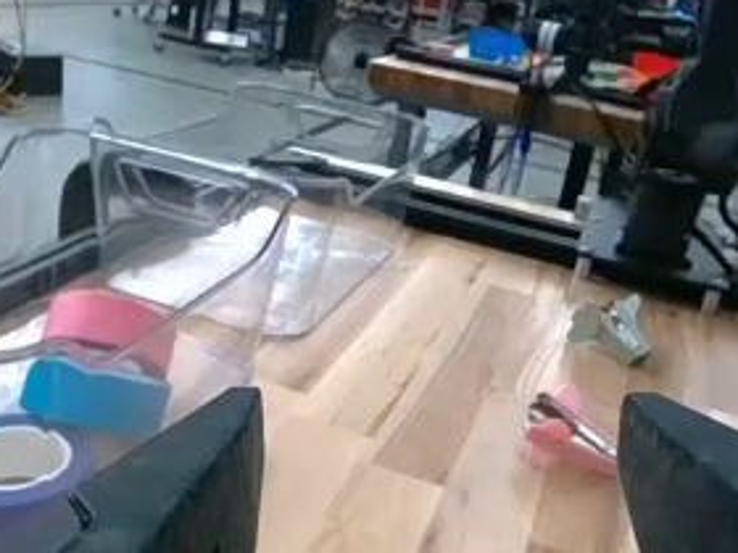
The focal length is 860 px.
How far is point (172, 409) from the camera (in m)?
0.43
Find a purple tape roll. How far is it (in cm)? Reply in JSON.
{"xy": [14, 462], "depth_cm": 33.4}
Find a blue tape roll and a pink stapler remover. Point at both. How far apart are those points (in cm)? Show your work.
Blue tape roll: at (85, 396), depth ≈ 36.3 cm
Pink stapler remover: at (565, 443), depth ≈ 46.1 cm
Difference in the image plane ≈ 22.9 cm
Depth difference = 46.1 - 36.3 = 9.8 cm
Distance = sqrt(difference in the image plane^2 + depth difference^2) = sqrt(22.9^2 + 9.8^2) = 24.9 cm
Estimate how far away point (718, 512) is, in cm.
8.3
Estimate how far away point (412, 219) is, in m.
0.80
